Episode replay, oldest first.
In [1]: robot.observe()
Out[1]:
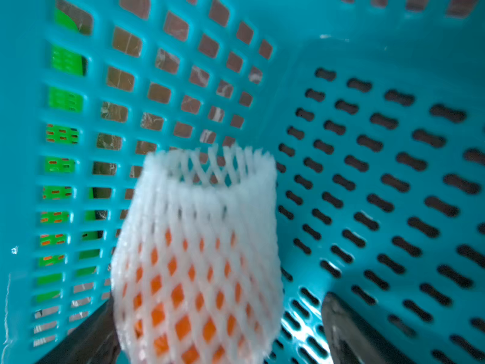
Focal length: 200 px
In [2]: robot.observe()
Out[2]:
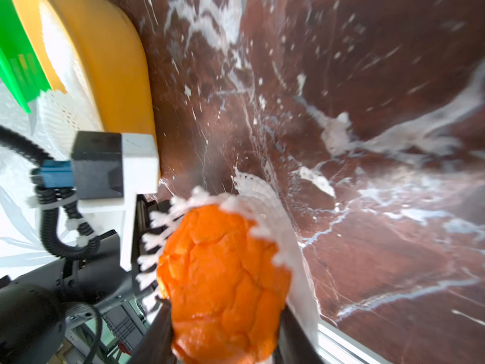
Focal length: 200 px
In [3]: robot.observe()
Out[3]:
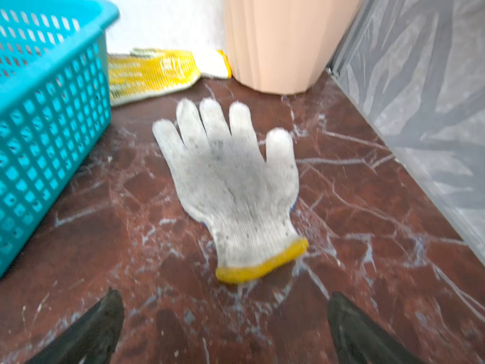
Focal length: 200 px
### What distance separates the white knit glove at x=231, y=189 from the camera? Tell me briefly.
That's 0.200 metres.

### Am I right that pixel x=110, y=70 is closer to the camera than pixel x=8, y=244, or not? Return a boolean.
false

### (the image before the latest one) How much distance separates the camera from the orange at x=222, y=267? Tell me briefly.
Approximately 0.077 metres.

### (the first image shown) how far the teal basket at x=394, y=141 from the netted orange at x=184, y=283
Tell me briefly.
0.093 metres or so.

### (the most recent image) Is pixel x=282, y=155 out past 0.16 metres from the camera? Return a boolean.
true

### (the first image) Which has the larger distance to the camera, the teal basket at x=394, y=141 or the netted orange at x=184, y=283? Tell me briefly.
That would be the teal basket.

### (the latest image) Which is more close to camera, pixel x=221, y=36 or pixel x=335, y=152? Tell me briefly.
Pixel x=335, y=152 is closer.

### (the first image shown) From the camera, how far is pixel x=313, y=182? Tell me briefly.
Its depth is about 0.102 metres.

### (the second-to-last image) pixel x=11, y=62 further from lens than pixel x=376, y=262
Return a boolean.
true

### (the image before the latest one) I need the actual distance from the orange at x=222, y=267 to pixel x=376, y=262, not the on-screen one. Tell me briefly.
Close to 0.119 metres.

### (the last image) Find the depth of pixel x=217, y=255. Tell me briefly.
Close to 0.169 metres.

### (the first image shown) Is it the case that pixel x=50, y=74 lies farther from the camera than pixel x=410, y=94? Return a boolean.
false

